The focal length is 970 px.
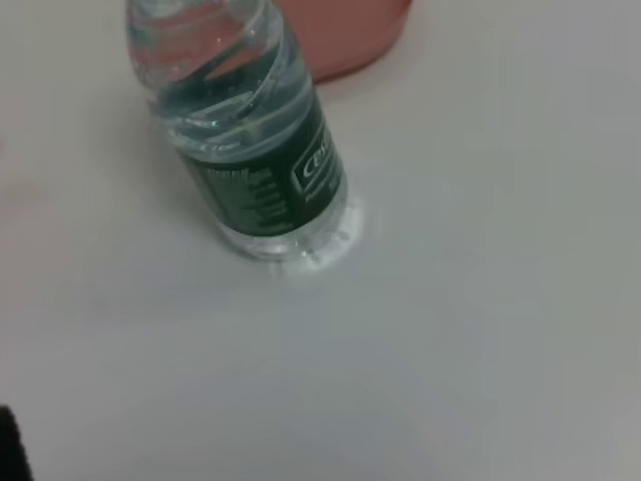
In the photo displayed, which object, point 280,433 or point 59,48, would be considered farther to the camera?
point 59,48

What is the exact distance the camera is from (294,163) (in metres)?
0.334

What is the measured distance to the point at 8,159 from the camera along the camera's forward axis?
447mm

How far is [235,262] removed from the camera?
387 millimetres

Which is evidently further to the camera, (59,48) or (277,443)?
(59,48)

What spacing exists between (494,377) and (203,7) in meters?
0.156

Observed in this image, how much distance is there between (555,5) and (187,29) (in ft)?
0.680

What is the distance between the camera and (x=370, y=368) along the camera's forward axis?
0.347m

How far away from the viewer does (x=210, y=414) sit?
0.350 meters

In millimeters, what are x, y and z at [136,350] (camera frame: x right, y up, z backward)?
(-68, -41, -372)

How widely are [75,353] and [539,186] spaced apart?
18.9cm

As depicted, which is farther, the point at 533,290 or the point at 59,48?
the point at 59,48

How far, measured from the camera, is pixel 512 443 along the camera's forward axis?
0.320 m

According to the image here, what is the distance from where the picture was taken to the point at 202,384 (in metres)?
0.358

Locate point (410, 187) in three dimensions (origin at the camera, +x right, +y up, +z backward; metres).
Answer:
(0.036, 0.021, -0.390)

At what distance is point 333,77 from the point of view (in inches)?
17.16

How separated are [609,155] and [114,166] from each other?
0.690 ft

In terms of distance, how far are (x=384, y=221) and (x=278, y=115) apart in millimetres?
84

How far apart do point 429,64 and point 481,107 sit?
37 mm

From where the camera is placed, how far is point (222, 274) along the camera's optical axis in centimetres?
38.5

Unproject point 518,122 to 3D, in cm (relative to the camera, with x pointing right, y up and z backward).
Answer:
(8.2, 4.9, -39.8)
